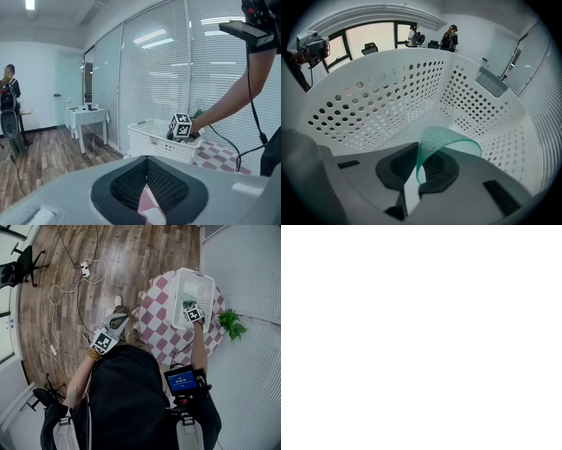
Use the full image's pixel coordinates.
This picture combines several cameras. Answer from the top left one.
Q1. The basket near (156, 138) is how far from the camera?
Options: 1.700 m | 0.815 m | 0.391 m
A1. 0.391 m

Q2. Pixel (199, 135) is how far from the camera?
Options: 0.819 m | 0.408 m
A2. 0.408 m

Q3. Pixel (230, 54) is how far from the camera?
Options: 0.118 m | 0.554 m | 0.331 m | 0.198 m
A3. 0.554 m

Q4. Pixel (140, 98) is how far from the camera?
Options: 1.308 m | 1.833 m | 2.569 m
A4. 1.308 m

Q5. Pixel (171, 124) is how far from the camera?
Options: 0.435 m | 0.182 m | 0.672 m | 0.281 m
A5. 0.435 m

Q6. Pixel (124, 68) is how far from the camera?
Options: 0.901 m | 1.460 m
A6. 1.460 m

